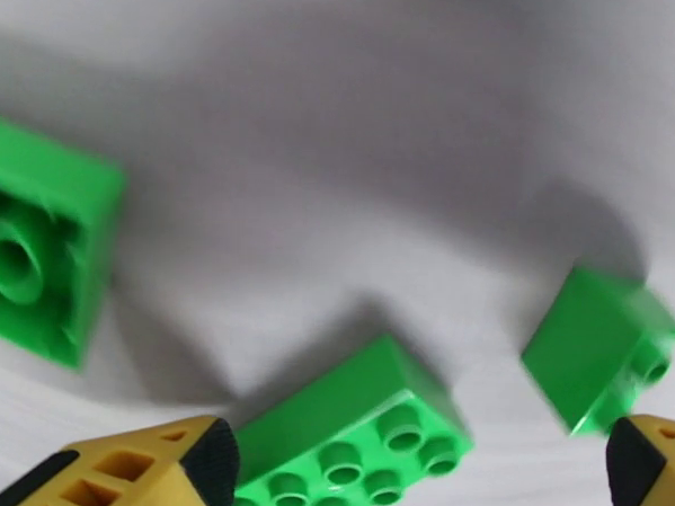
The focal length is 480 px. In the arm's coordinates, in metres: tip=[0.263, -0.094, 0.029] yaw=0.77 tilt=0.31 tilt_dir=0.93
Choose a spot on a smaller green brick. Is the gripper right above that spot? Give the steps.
Smaller green brick: pixel (596, 356)
Spot straight below the gripper: (412, 451)
Gap right in the picture ~ 0.044 m
Gap up in the picture ~ 0.013 m
Picture right, in the arm's axes = (cos(yaw), sin(yaw)) = (cos(0.77), sin(0.77)) = (0.718, 0.696)
Picture up, in the arm's axes = (-sin(yaw), cos(yaw)) = (-0.696, 0.718)
Move = gap right * picture right + gap up * picture up = 0.044 * (0.718, 0.696) + 0.013 * (-0.696, 0.718) = (0.023, 0.040) m
Goal = tip + move = (0.263, -0.094) + (0.023, 0.040) = (0.286, -0.054) m
Distance to move = sqrt(0.023**2 + 0.040**2) = 0.046 m
Lined up (within 0.02 m)? 0.046 >= 0.02, so no
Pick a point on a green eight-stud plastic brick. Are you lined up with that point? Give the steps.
Green eight-stud plastic brick: pixel (354, 441)
Spot straight below the gripper: (412, 451)
Gap right in the picture ~ -0.012 m
Gap up in the picture ~ 0.005 m
Picture right, in the arm's axes = (cos(yaw), sin(yaw)) = (cos(0.77), sin(0.77)) = (0.718, 0.696)
Picture up, in the arm's axes = (-sin(yaw), cos(yaw)) = (-0.696, 0.718)
Move = gap right * picture right + gap up * picture up = -0.012 * (0.718, 0.696) + 0.005 * (-0.696, 0.718) = (-0.012, -0.005) m
Goal = tip + move = (0.263, -0.094) + (-0.012, -0.005) = (0.251, -0.099) m
Distance to move = sqrt((-0.012)**2 + (-0.005)**2) = 0.013 m
Lined up (within 0.02 m)? 0.013 < 0.02, so yes
